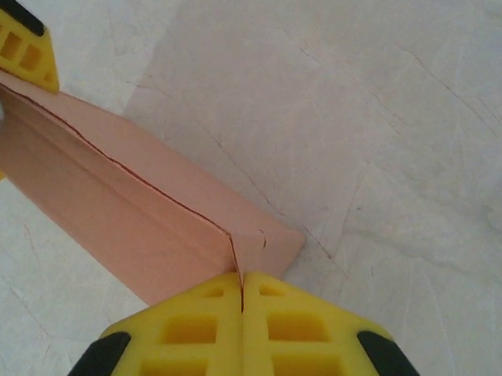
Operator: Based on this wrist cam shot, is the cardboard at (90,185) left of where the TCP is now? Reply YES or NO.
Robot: YES.
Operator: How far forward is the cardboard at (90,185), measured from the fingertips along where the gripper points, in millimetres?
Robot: Roughly 45 mm.
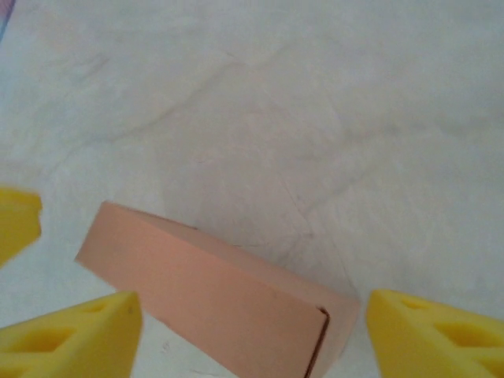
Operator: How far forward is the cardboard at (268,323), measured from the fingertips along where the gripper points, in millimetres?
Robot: Roughly 22 mm.
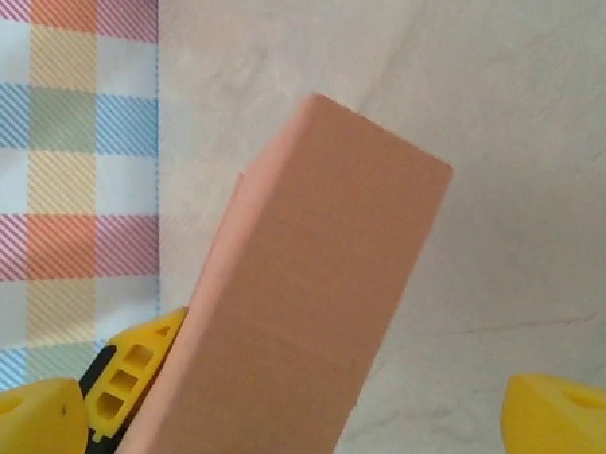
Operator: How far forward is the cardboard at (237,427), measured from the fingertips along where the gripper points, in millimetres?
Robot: Roughly 16 mm.
